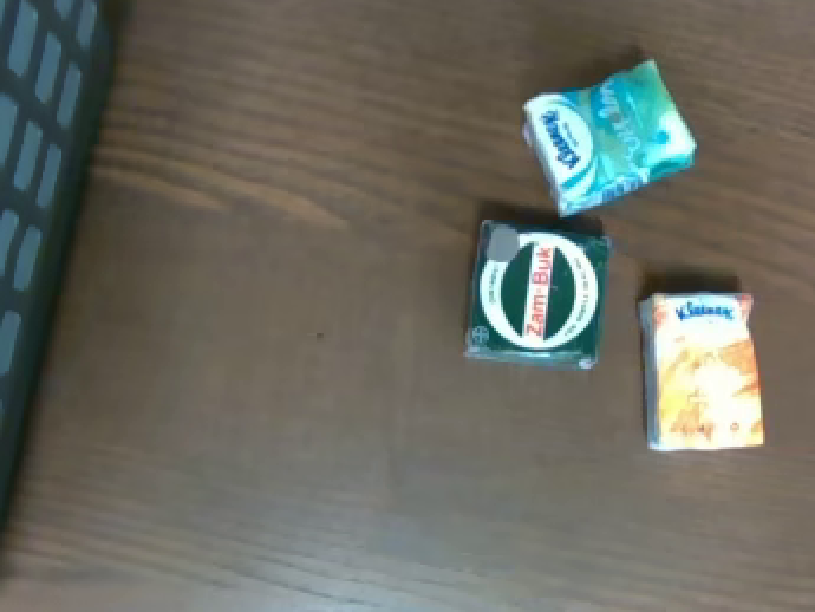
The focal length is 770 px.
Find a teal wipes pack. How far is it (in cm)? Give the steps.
Position in the image: (605, 133)
Opposite edges: (541, 162), (673, 105)
Span in the image = sqrt((673 - 541)^2 + (162 - 105)^2) = 144 px
Physical span ≈ 6.8 cm
Depth = focal length * physical span / span in the image = 770 * 6.8 / 144 = 36.4 cm
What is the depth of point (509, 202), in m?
0.387
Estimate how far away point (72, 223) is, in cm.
35.9
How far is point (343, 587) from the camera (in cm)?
36.7
